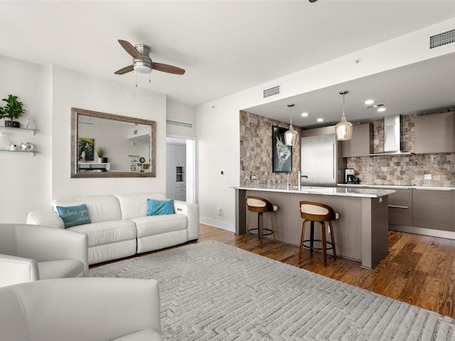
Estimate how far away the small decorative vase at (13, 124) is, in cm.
331.8
